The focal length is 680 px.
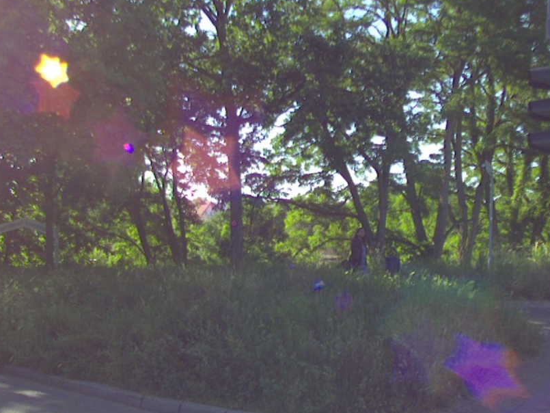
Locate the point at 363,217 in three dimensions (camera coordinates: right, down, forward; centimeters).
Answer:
(362, 43, 2826)

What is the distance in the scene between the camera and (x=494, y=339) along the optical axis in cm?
765

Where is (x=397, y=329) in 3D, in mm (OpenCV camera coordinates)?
(1222, 1193, 6769)

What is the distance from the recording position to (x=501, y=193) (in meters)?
40.8

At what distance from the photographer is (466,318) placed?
7815mm

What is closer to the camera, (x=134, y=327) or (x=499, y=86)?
(x=134, y=327)

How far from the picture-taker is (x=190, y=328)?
7174 millimetres

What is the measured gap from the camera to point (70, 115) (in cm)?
1136

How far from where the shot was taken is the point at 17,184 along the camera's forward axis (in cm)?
2193

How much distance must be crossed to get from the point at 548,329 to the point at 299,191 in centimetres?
2476

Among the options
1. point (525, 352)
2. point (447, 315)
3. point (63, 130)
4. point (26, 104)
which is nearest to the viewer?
point (447, 315)

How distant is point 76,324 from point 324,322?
3321 mm

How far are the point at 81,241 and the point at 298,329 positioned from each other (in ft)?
109

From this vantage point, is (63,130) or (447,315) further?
(63,130)

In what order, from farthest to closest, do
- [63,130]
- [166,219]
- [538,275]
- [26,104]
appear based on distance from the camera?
1. [166,219]
2. [538,275]
3. [63,130]
4. [26,104]

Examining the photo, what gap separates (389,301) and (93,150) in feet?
18.5

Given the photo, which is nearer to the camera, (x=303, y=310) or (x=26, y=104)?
(x=303, y=310)

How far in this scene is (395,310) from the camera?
7130 millimetres

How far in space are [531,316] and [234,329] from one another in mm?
3638

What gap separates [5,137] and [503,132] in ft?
80.6

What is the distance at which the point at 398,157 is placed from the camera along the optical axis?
25789 mm

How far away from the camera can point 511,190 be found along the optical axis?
4098cm

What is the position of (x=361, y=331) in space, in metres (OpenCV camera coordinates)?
(0.82, 1.15, 6.43)
